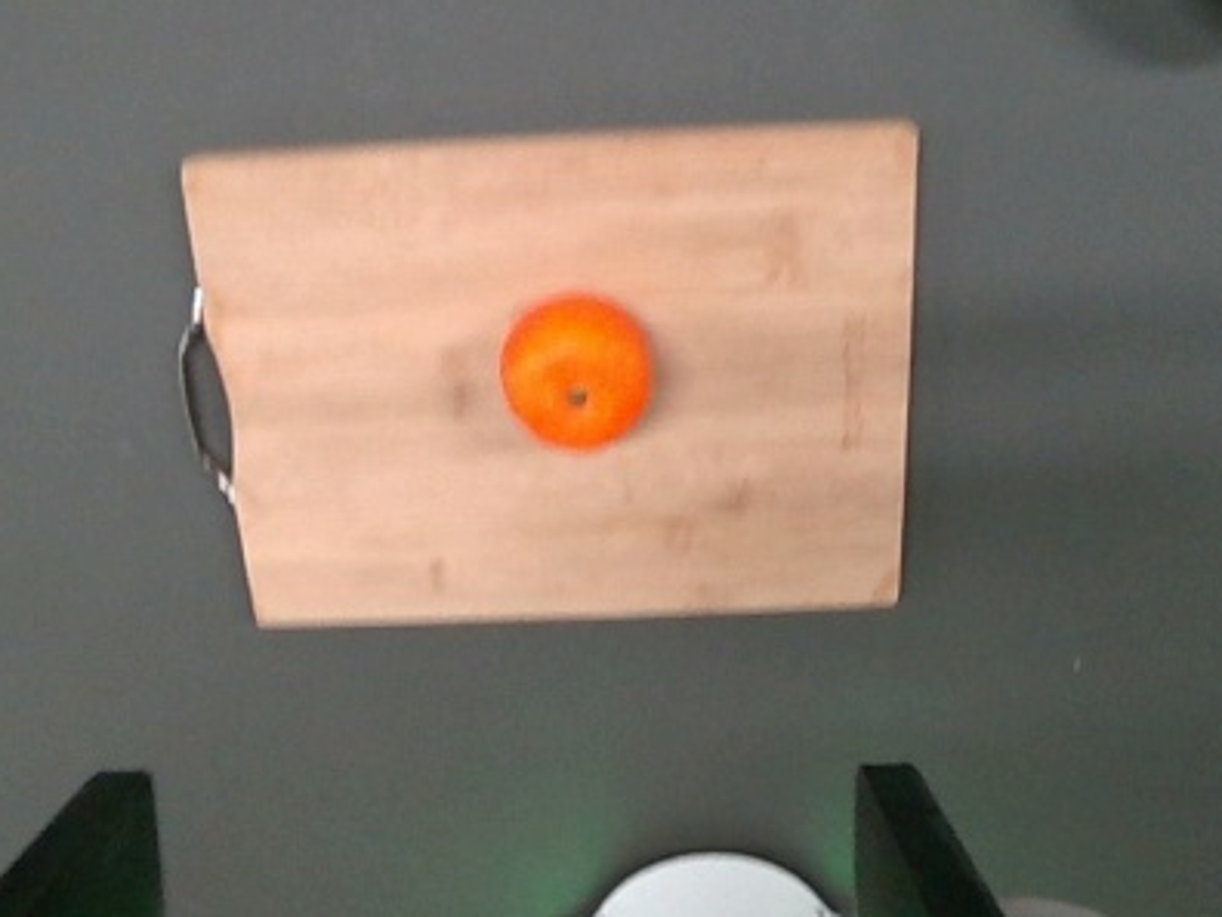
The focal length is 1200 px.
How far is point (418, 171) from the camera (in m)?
0.538
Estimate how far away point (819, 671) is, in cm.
62.8
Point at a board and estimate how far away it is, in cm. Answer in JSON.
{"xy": [378, 473], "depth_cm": 58.7}
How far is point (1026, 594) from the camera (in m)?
0.612
